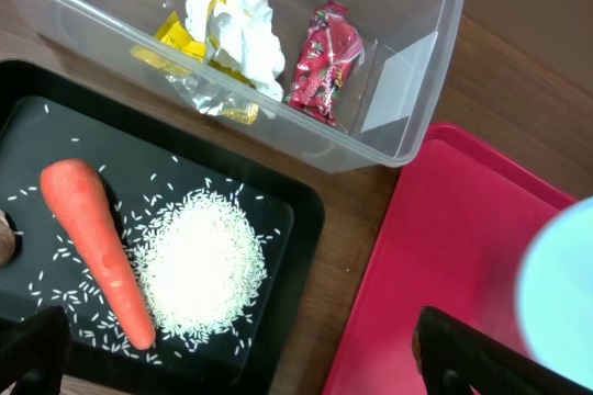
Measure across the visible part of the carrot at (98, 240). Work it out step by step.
Real size ≈ 14.7 cm
Opposite edges: (59, 162), (151, 346)
Size in pixels = √((151 − 59)² + (346 − 162)²) = 206 px
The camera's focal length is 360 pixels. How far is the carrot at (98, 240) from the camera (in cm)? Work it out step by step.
Depth = focal length × real size ÷ size in pixels = 360 × 14.7 ÷ 206 = 25.7 cm
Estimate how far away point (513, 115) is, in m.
0.412
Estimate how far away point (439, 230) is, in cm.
36.4
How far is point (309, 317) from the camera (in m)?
0.321
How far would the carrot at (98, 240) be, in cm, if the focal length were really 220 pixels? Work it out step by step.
Depth = focal length × real size ÷ size in pixels = 220 × 14.7 ÷ 206 = 15.7 cm
